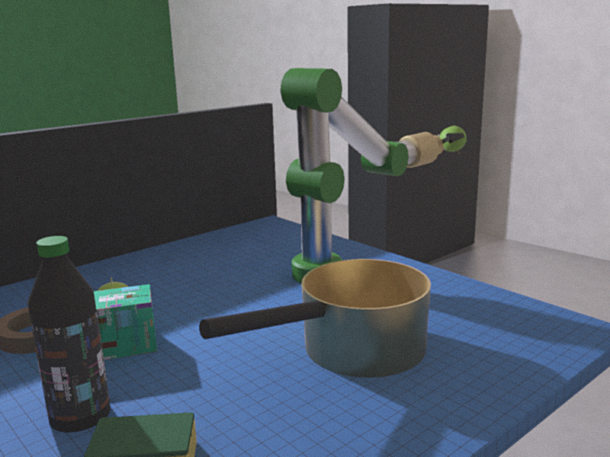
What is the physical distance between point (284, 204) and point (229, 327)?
10.765ft

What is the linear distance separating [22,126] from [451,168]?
2.79 m

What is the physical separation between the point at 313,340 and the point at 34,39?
3843 mm

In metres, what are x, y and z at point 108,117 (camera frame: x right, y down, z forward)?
(-1.416, -0.800, 4.411)

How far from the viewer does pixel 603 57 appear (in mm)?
2658

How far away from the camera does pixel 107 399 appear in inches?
27.57

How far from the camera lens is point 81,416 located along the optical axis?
0.67 m

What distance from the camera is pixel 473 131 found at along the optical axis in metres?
2.90

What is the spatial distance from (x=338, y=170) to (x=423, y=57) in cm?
171.0

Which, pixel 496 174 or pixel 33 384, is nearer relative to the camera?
pixel 33 384

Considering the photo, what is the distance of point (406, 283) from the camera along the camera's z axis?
867 millimetres

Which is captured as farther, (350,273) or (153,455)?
(350,273)

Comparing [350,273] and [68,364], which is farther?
[350,273]

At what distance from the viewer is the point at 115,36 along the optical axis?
4.33 meters

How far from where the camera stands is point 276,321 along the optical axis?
0.70m

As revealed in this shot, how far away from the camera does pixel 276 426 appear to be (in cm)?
67.4

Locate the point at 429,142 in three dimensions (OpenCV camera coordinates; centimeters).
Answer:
(26.6, -18.5, 130.4)

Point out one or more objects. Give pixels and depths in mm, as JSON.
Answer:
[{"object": "bottle", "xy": [67, 341], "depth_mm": 641}, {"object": "sponge", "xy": [144, 436], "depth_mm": 603}]
